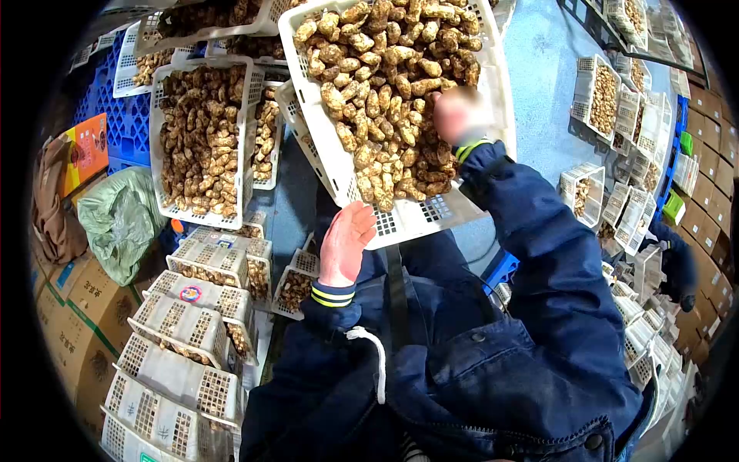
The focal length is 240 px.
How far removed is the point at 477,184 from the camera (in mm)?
367

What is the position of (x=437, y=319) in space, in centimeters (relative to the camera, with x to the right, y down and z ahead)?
(8.8, 15.6, 39.2)

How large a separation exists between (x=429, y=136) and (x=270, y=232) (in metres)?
0.97

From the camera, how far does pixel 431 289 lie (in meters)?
0.47

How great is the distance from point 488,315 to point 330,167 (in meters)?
0.39

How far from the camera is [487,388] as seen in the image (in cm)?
15.4

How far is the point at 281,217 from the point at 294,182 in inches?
7.61

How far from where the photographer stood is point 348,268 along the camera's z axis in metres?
0.37

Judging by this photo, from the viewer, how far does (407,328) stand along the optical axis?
0.38 m

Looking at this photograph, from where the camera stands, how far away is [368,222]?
0.41 m

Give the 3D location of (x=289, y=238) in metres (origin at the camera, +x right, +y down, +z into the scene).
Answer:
(-0.509, 0.036, 1.159)

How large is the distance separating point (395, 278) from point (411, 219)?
129 mm

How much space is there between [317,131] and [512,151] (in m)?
0.36

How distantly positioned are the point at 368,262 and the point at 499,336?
43.5 centimetres

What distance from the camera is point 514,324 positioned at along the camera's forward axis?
0.723 feet

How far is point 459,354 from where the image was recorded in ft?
0.67

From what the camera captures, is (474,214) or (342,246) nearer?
(342,246)

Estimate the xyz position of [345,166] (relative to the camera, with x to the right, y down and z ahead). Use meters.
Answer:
(-0.084, -0.130, 0.465)

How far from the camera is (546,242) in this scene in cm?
26.6

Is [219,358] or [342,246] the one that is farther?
[219,358]
